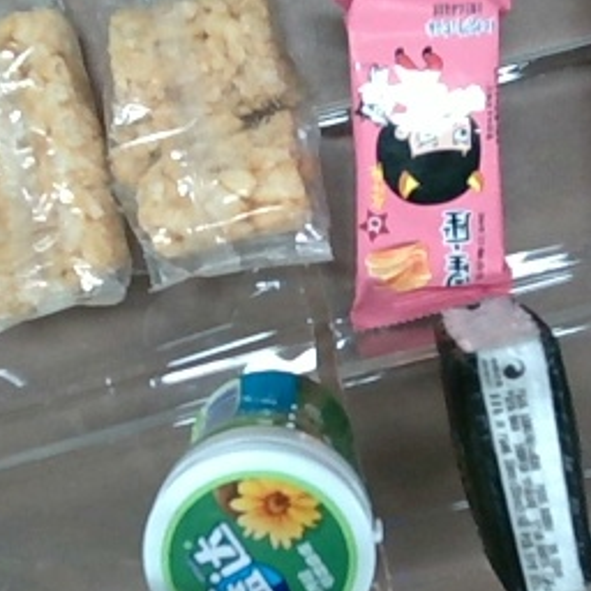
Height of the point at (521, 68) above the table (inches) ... 0.0
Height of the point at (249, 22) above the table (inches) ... 1.2
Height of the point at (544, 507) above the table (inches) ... 5.5
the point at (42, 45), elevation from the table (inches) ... 1.2
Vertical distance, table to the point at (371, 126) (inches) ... 2.5
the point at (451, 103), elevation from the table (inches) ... 2.6
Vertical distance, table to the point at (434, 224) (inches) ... 2.5
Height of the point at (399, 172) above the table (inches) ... 2.5
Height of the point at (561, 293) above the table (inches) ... 0.0
